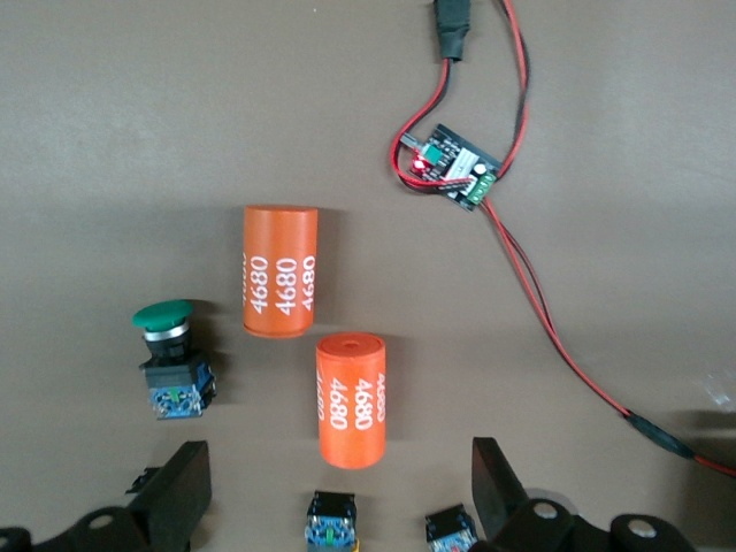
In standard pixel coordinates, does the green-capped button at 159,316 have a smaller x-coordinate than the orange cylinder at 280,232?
Yes.
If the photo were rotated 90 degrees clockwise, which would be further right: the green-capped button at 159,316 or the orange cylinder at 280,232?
The orange cylinder.
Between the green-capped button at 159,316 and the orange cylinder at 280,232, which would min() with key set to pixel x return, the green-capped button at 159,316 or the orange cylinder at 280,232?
The green-capped button.
